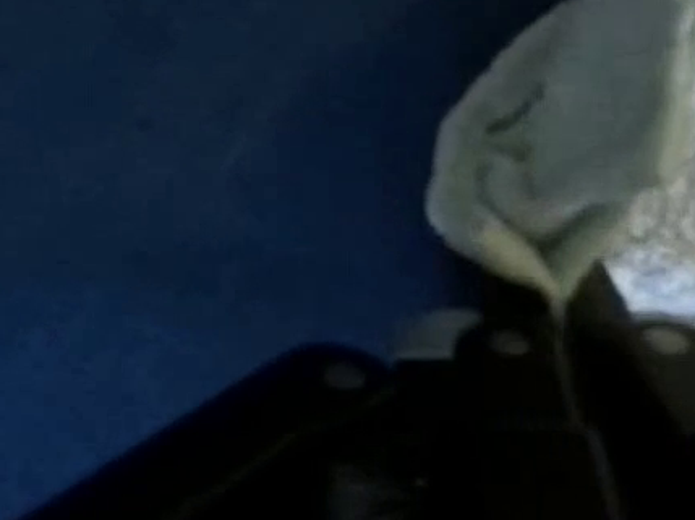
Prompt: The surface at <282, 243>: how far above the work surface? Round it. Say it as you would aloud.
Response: Zero centimetres.

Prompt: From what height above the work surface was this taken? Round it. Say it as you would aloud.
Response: Sixteen centimetres.

